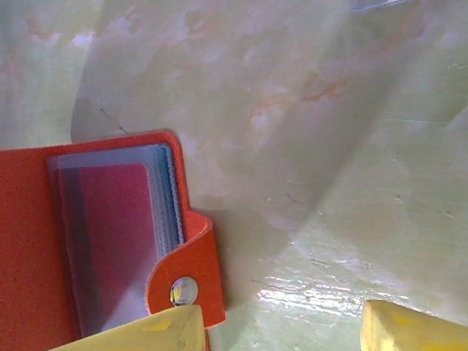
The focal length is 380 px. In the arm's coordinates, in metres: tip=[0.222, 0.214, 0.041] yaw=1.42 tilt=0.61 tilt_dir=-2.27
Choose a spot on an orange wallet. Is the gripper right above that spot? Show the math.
Orange wallet: at (15, 298)
Going straight down, the gripper lands at: (331, 277)
Error right in the image ≈ -0.105 m
Error up in the image ≈ -0.013 m
Image right, in the arm's axes = (cos(yaw), sin(yaw)) = (cos(1.42), sin(1.42)) = (0.150, 0.989)
Image up, in the arm's axes = (-sin(yaw), cos(yaw)) = (-0.989, 0.150)
Move = error right × image right + error up × image up = -0.105 × (0.150, 0.989) + (-0.013) × (-0.989, 0.150) = (-0.003, -0.106) m
New position = tip + move = (0.222, 0.214) + (-0.003, -0.106) = (0.219, 0.108) m
Length of the move = √((-0.003)² + (-0.106)²) = 0.106 m
Lined up (within 0.02 m)? 0.106 ≥ 0.02, so no
